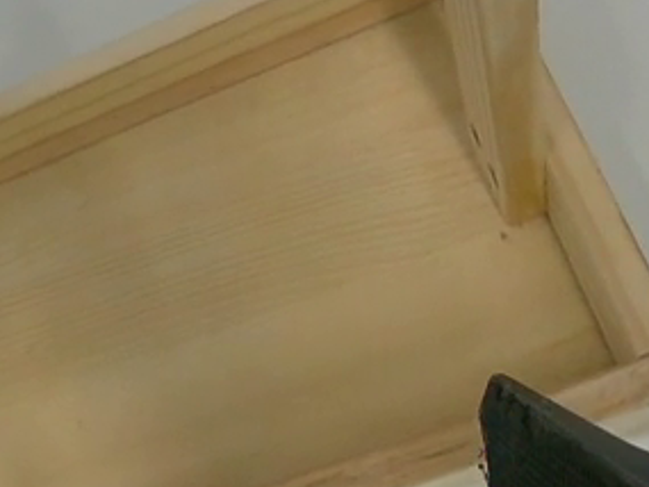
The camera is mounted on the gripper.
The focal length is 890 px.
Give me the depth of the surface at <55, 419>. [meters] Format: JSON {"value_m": 0.395}
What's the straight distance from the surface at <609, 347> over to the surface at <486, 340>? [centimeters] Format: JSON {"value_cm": 4.6}
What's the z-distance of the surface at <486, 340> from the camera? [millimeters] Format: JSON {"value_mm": 365}
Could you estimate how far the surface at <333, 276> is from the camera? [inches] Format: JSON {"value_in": 15.4}
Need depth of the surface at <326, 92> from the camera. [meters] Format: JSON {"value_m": 0.431}
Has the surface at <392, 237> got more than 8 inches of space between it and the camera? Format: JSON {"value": true}
